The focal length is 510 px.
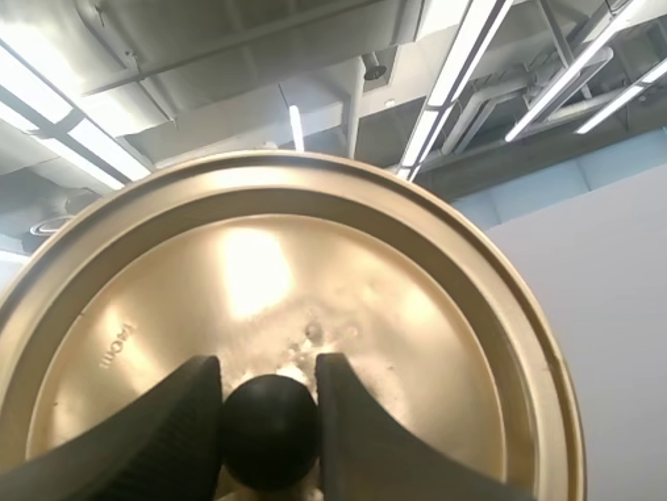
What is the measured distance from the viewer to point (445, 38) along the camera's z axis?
312.8 cm

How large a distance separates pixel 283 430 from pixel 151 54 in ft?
7.462

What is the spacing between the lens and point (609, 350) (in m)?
0.505

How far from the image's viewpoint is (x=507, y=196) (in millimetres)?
5118

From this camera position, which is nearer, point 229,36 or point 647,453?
point 647,453

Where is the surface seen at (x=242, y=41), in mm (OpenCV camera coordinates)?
(-384, -885, 2172)

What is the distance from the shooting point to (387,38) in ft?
8.436

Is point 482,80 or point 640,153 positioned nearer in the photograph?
point 482,80

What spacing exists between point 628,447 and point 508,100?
4.388 metres

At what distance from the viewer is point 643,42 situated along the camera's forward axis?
444.3cm

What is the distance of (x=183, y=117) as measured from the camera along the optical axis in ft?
9.830

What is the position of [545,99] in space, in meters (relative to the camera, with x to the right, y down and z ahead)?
(1.719, -1.229, 4.169)

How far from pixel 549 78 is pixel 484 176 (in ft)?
3.934

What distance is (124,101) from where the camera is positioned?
236.5cm

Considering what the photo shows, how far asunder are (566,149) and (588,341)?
5171mm

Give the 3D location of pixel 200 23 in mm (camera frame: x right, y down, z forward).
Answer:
(-521, -893, 2011)

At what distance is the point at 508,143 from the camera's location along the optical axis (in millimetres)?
5152

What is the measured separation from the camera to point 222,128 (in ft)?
10.876

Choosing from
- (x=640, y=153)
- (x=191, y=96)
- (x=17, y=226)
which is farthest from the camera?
(x=640, y=153)

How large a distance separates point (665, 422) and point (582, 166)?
518.6cm

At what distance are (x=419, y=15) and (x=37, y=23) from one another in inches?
63.77

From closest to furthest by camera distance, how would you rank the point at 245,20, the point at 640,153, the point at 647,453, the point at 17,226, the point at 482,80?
the point at 647,453, the point at 245,20, the point at 17,226, the point at 482,80, the point at 640,153

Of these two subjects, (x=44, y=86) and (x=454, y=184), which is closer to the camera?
(x=44, y=86)
